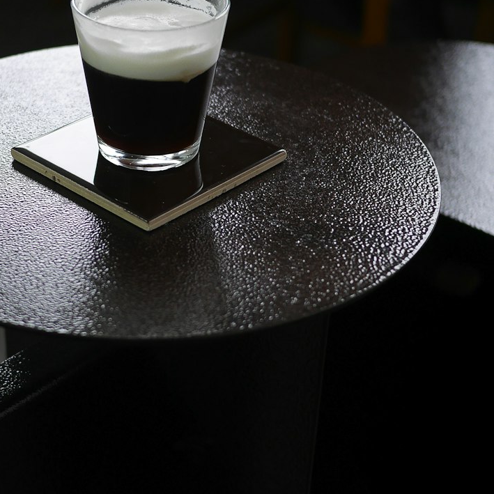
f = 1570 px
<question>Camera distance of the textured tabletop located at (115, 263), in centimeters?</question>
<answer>Looks like 75.6 cm.</answer>
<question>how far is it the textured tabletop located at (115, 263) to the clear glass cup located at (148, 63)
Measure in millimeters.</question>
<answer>I get 105 mm.</answer>
